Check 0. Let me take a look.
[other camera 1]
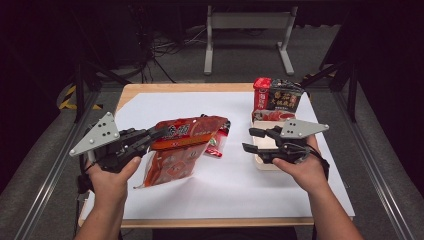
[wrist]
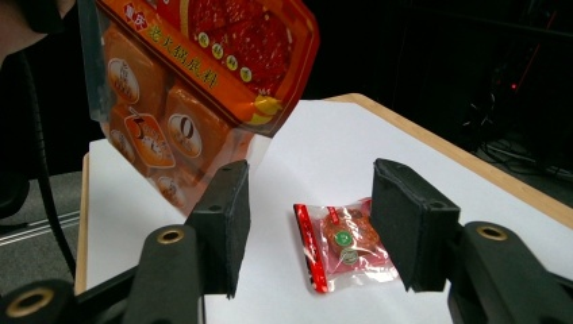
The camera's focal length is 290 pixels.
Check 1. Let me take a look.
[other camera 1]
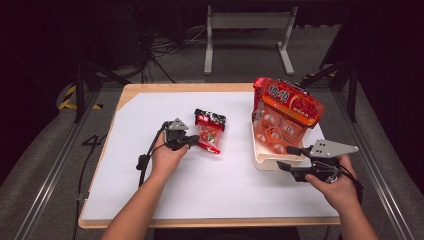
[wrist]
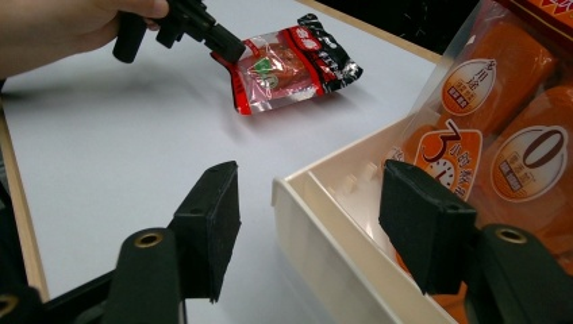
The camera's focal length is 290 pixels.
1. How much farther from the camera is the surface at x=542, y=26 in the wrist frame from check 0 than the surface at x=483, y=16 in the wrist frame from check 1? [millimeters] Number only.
1339
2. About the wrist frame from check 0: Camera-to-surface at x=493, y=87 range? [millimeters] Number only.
1630
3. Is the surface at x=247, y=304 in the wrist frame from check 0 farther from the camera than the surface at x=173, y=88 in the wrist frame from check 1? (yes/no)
No
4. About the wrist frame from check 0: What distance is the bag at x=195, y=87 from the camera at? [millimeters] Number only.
189
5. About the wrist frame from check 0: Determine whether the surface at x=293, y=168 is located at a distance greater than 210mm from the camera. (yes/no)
Yes
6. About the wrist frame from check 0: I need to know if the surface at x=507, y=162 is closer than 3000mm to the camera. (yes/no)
Yes
